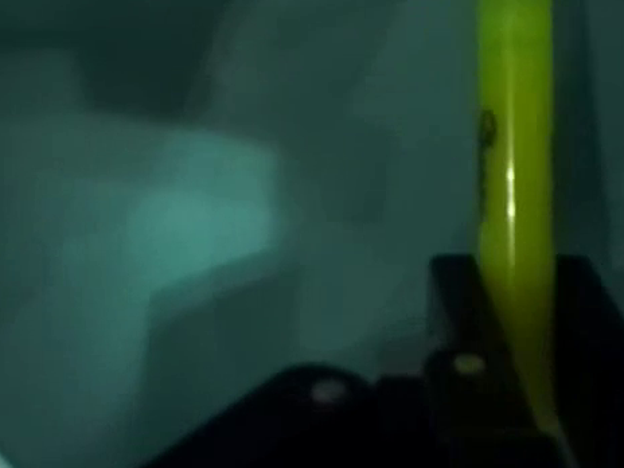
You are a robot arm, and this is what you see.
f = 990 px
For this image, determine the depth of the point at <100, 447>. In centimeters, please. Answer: 16.9
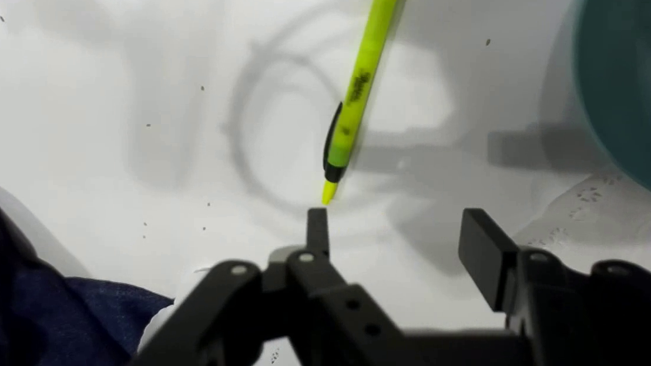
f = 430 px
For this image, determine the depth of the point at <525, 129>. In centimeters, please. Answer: 25.0
